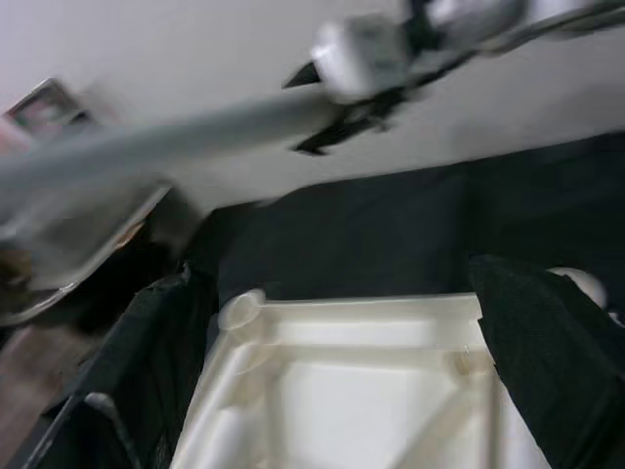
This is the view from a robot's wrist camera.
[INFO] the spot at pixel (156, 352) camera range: 0.07 m
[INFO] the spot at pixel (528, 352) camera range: 0.08 m
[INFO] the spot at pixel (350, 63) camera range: 0.24 m
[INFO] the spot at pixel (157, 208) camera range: 0.85 m
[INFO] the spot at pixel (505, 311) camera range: 0.09 m
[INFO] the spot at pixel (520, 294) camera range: 0.08 m
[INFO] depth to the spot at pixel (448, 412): 0.30 m
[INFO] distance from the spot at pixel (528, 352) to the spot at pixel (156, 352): 0.07 m
